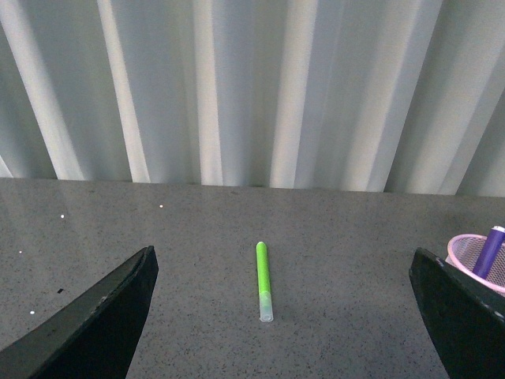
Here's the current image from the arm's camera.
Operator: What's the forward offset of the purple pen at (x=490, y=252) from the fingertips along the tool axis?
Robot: Roughly 22 cm ahead of the tips.
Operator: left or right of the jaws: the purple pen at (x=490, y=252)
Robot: Looks like right.
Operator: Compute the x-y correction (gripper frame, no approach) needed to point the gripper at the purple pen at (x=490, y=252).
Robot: You'd move 29 cm to the right and 19 cm down.
